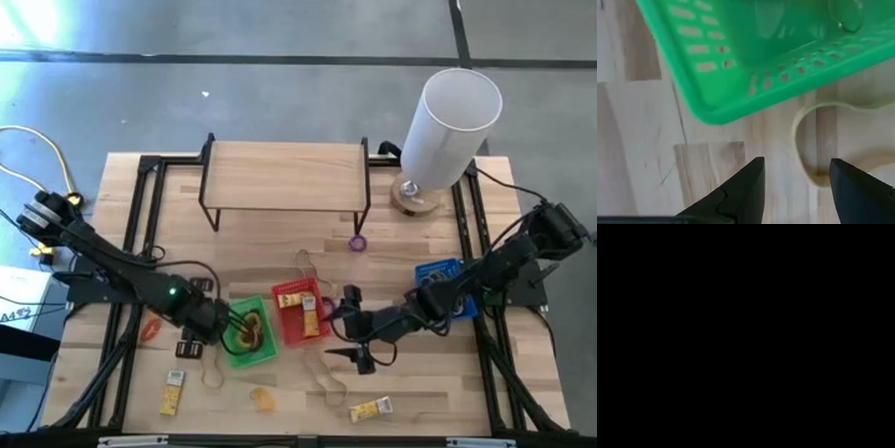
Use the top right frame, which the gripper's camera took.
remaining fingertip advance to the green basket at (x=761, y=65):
0.036 metres
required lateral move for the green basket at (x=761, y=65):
left
